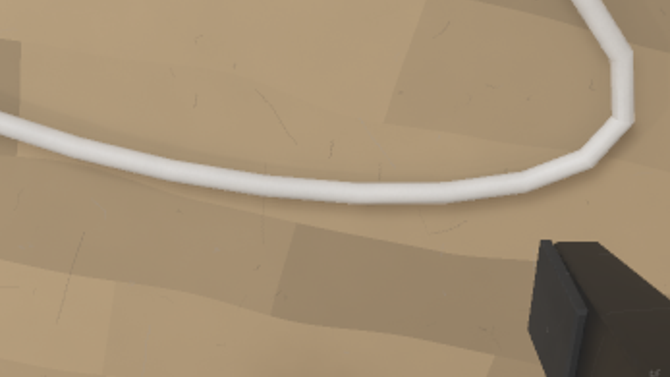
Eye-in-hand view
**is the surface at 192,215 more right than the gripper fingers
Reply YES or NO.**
NO

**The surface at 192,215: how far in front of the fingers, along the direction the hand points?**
approximately 95 mm

